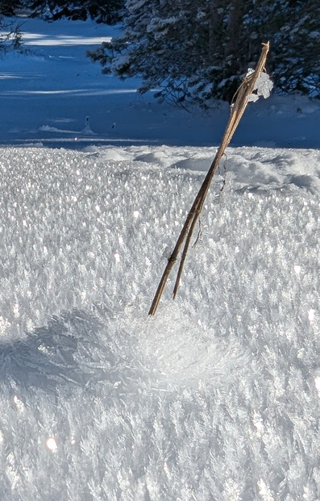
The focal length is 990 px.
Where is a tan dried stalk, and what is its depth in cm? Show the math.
Pixel: (209, 175)
Opposite edges: (151, 313), (268, 42)
Apparent size = √((268 − 151)² + (313 − 42)²) = 295 px
Real size ≈ 18.5 cm
Distance = focal length × real size ÷ apparent size = 990 × 18.5 ÷ 295 = 62.1 cm
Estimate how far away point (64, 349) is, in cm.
70.7
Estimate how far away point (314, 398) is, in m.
0.66
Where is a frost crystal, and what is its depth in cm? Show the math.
Pixel: (260, 87)
Opposite edges: (254, 102), (266, 73)
Apparent size = √((266 − 254)² + (102 − 73)²) = 31 px
Real size ≈ 1.9 cm
Distance = focal length × real size ÷ apparent size = 990 × 1.9 ÷ 31 = 60.7 cm
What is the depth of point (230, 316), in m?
0.81
